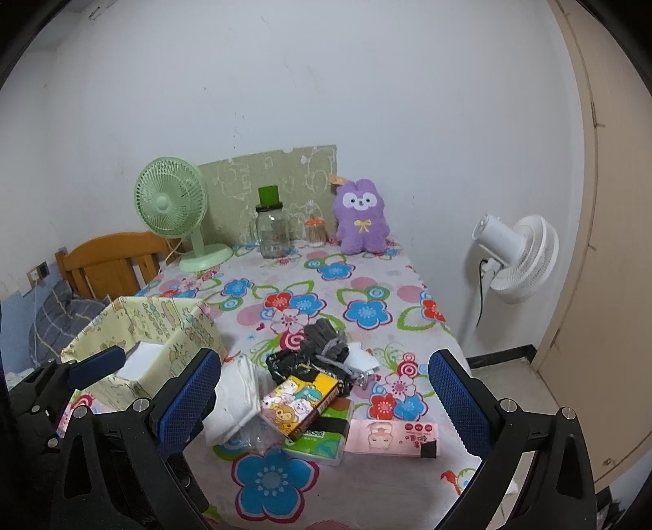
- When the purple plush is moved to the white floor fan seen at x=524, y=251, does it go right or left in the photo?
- Right
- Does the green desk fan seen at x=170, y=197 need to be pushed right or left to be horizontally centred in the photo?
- Right
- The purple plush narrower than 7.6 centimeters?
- No
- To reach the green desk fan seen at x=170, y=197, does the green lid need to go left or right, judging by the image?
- Left
